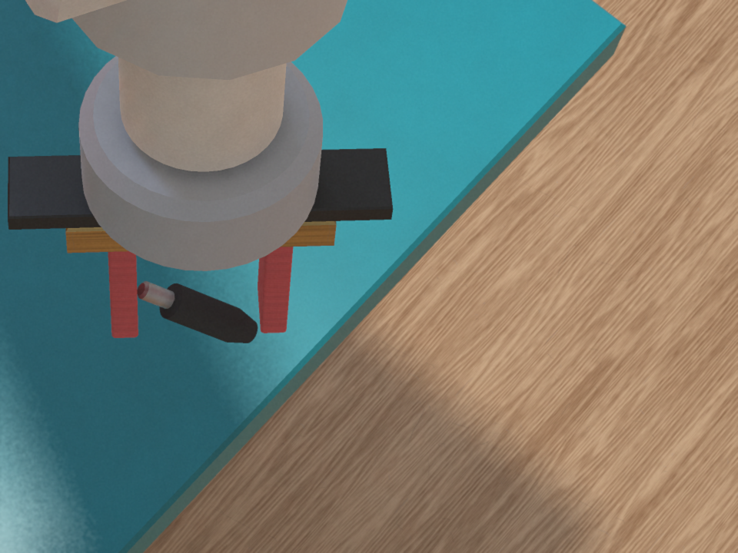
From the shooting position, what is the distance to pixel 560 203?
63.74 inches

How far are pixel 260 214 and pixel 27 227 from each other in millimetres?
70

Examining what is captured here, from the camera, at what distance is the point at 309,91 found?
1.837ft

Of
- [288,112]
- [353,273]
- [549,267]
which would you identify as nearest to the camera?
[288,112]

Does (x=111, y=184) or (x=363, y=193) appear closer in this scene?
(x=111, y=184)

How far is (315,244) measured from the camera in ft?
1.923

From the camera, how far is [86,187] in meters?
0.558

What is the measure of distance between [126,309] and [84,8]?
7.36 inches

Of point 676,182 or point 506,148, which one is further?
point 676,182

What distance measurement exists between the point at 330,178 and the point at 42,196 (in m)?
0.078

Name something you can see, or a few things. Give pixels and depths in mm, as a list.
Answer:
- plug (200, 312): 623 mm

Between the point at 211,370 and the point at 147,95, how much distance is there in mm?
318

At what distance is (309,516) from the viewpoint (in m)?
1.489

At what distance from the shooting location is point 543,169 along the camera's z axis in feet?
5.347

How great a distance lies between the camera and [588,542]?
1.507 m

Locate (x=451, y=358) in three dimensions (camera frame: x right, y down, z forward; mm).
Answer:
(61, 60, 1554)

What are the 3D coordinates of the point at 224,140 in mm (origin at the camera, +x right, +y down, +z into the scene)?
(-36, -34, 527)

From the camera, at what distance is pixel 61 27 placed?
0.881 metres
